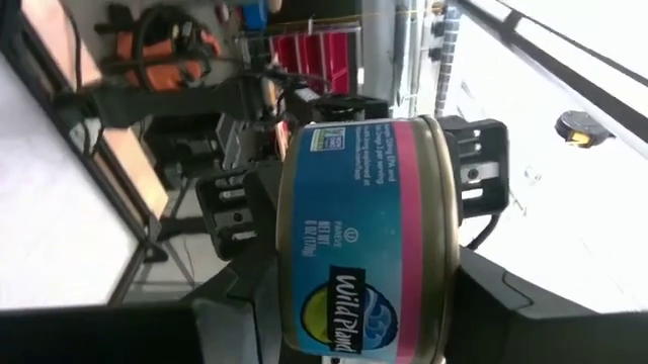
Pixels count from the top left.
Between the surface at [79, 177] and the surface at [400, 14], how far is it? The distance from the surface at [400, 14] to the surface at [79, 177] is 4.85 meters.
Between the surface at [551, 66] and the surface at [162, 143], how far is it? The distance from the surface at [162, 143] to the surface at [551, 66] is 3.53 meters.
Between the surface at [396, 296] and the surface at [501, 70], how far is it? The distance from the surface at [501, 70] to the surface at [396, 296] is 4.63 meters.
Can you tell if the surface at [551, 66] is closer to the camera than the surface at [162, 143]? No
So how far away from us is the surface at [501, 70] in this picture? From where the picture was taken, the surface at [501, 70] is about 3.95 meters away.
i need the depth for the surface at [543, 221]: The camera depth at the surface at [543, 221] is 3.39 meters.
